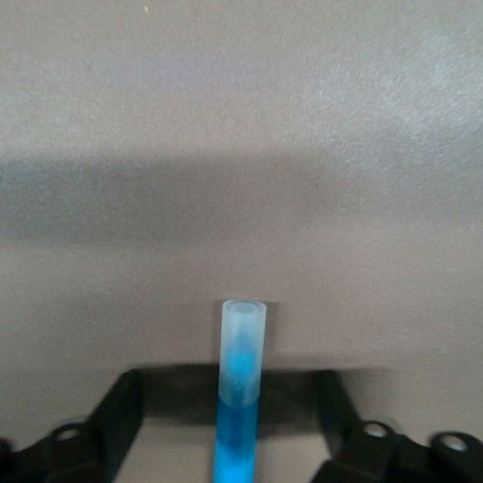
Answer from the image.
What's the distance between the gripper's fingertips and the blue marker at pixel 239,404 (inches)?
1.0
